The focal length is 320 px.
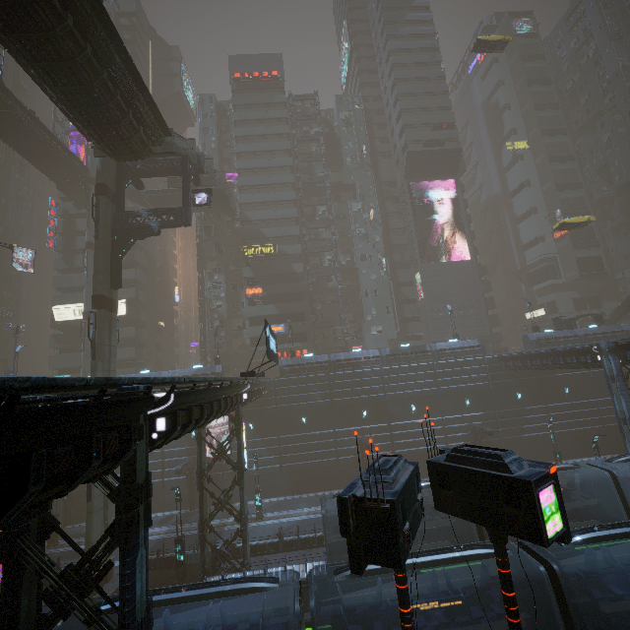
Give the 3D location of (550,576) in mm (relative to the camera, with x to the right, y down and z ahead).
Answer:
(8122, 9003, 10852)

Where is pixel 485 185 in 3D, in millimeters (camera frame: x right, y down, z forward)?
(40969, -31051, 75562)

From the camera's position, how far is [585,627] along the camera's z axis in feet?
37.4

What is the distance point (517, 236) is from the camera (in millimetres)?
66750

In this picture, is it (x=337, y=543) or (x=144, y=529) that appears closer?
(x=144, y=529)

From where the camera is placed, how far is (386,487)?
6.71 meters

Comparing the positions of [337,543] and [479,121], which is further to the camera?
[479,121]

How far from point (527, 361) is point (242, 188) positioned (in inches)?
1766

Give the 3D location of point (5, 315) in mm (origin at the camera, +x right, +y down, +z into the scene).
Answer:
(-54915, 87, 55875)

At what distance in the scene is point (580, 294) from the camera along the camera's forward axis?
193ft

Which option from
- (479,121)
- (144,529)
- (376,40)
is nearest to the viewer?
(144,529)

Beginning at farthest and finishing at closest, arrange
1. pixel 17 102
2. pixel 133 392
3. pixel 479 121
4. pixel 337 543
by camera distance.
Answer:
pixel 479 121 → pixel 17 102 → pixel 337 543 → pixel 133 392

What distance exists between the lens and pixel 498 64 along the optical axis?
225 ft

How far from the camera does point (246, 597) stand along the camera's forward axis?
17.9 m

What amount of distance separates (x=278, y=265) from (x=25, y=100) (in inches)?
2671

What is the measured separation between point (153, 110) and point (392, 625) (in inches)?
1154

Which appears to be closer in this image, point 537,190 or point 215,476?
point 215,476

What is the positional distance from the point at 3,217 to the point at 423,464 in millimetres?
80511

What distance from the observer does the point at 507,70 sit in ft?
225

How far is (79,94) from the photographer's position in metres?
17.0

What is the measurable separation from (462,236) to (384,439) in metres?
37.2

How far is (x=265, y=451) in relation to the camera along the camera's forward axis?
3309cm

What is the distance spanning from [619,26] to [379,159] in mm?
63899
